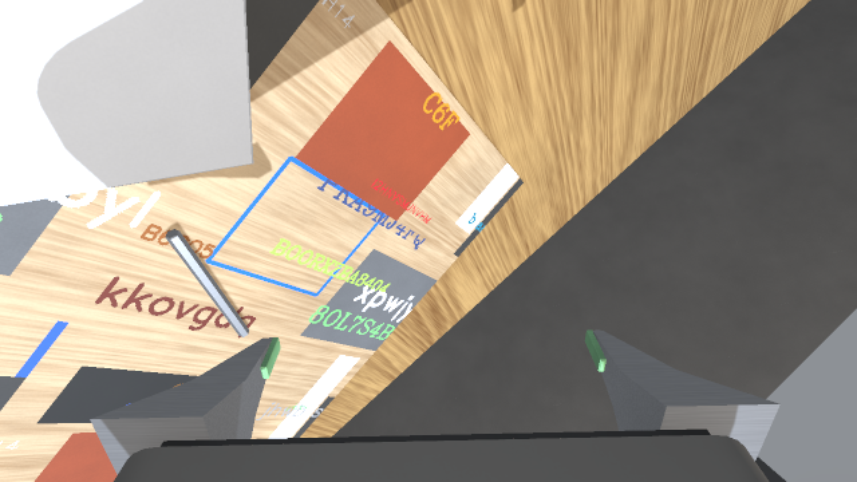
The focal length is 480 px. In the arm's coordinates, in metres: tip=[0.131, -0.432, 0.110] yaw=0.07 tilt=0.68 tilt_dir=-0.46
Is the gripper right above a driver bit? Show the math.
Driver bit: at (206, 280)
Where the gripper would land, going straight down: (317, 201)
Gap right in the image ≈ -0.053 m
Gap up in the image ≈ -0.010 m
Image right, in the arm's axes = (cos(yaw), sin(yaw)) = (cos(0.07), sin(0.07)) = (0.998, 0.070)
Image up, in the arm's axes = (-sin(yaw), cos(yaw)) = (-0.070, 0.998)
Move = gap right * image right + gap up * image up = -0.053 * (0.998, 0.070) + (-0.010) * (-0.070, 0.998) = (-0.052, -0.014) m
New position = tip + move = (0.131, -0.432) + (-0.052, -0.014) = (0.079, -0.446) m
Length of the move = sqrt((-0.052)^2 + (-0.014)^2) = 0.054 m
Lined up (within 0.02 m)? 0.054 >= 0.02, so no
